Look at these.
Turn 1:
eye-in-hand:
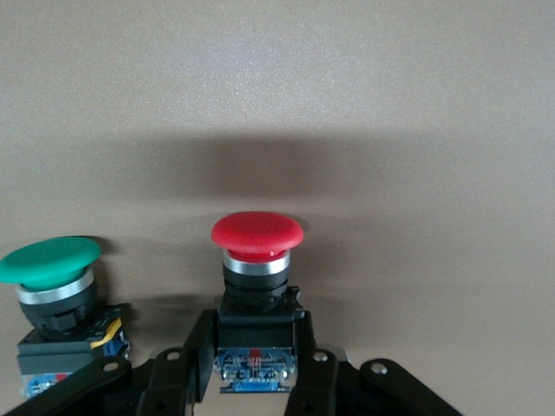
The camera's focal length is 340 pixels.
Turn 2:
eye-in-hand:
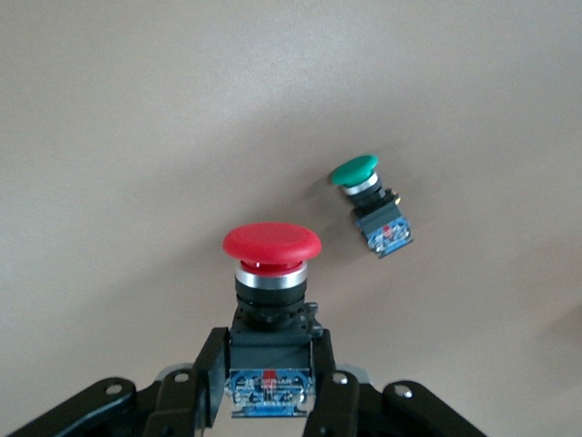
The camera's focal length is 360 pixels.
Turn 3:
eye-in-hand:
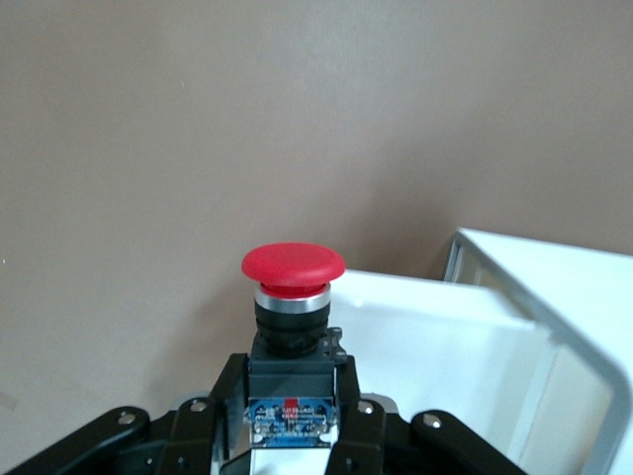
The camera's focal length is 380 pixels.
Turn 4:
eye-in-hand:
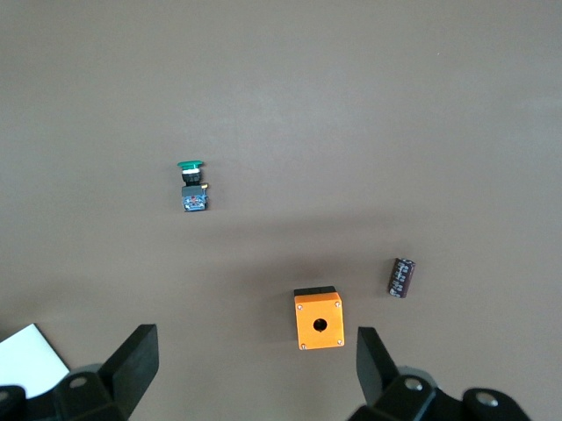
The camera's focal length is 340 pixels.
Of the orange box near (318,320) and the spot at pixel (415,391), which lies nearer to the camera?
Looking at the orange box near (318,320) and the spot at pixel (415,391), what sits nearer the lens is the spot at pixel (415,391).
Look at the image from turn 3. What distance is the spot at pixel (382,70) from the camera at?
The spot at pixel (382,70) appears at a camera distance of 38.4 cm.
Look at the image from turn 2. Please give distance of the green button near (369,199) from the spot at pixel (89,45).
The straight-line distance between the green button near (369,199) and the spot at pixel (89,45) is 24.3 cm.
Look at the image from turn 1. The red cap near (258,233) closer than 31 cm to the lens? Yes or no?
Yes
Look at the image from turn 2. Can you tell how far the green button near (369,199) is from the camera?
The image puts the green button near (369,199) at a depth of 28.2 cm.
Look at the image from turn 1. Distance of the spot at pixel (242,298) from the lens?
Measured from the camera, the spot at pixel (242,298) is 14.3 cm away.
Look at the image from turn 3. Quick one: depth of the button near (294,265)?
The camera sees the button near (294,265) at a depth of 14.0 cm.
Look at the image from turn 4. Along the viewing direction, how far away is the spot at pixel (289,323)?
In camera coordinates, the spot at pixel (289,323) has a depth of 59.5 cm.
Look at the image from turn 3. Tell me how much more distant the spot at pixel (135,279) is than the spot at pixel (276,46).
Compared with the spot at pixel (276,46), the spot at pixel (135,279) is farther from the lens by 8.2 cm.
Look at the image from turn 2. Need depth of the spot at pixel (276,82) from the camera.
The camera depth at the spot at pixel (276,82) is 28.3 cm.
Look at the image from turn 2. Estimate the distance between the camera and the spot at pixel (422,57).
By my estimate, the spot at pixel (422,57) is 27.9 cm from the camera.
